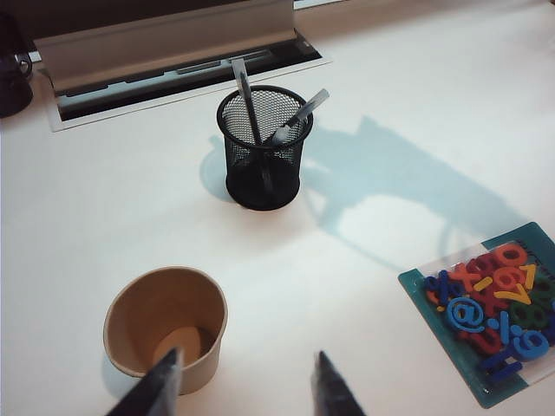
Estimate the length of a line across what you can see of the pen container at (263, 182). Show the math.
Physical span ≈ 12.7 cm
Edges: (264, 86), (264, 210)
Span in pixels = 210 - 86 = 124 px
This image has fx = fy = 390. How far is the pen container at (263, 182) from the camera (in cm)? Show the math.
Depth = focal length · physical span / span in pixels = 390 · 12.7 / 124 = 39.9 cm
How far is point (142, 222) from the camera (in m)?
0.404
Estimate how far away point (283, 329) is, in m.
0.346
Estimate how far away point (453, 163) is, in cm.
48.2
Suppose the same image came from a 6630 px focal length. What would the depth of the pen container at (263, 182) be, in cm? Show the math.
Depth = focal length · physical span / span in pixels = 6630 · 12.7 / 124 = 679.0 cm
